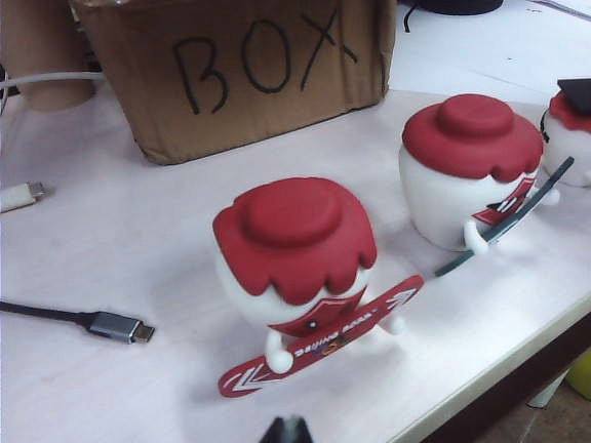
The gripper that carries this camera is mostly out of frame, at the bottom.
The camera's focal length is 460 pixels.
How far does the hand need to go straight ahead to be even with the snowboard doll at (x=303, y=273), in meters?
0.074
